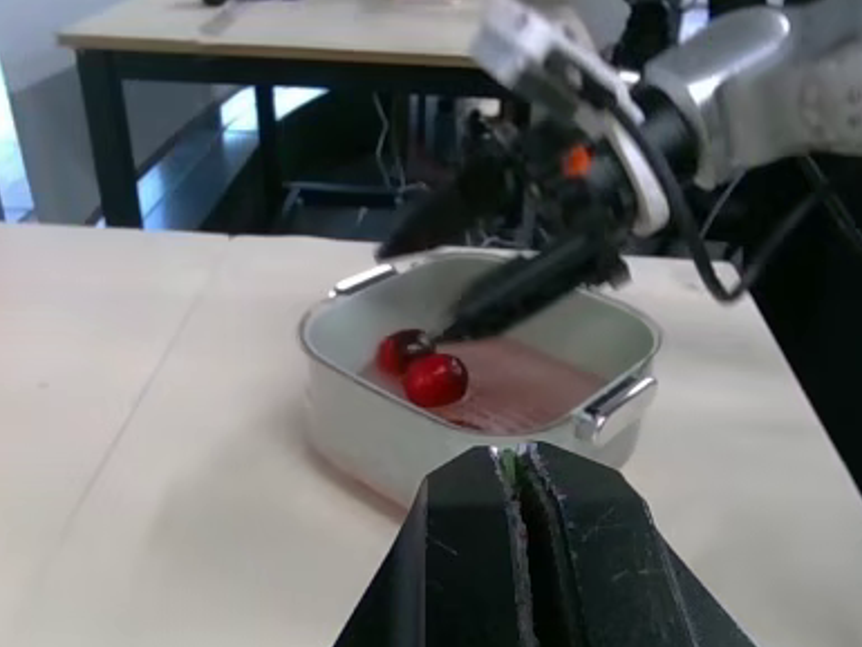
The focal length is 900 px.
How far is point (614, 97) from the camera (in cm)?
35.1
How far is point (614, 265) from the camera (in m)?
0.382
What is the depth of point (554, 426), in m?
0.355
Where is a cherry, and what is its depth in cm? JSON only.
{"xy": [437, 379], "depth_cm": 42.9}
